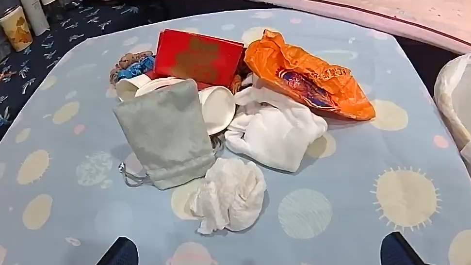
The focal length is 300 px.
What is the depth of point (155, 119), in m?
0.243
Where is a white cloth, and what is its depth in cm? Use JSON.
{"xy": [278, 133], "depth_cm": 27.8}
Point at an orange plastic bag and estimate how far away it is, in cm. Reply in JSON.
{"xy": [305, 77], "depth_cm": 31.1}
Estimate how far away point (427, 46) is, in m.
0.429
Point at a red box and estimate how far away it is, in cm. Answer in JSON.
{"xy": [198, 57], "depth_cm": 31.5}
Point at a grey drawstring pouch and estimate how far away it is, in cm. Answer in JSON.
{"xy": [164, 135], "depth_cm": 25.2}
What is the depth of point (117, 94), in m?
0.398
